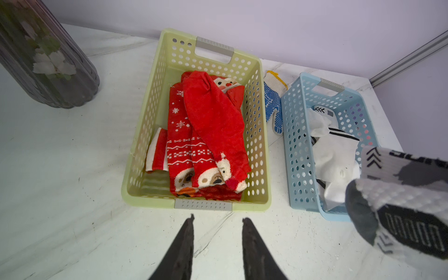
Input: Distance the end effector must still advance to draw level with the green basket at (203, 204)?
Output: Approx. 88 millimetres
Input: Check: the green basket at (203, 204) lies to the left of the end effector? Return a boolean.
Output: True
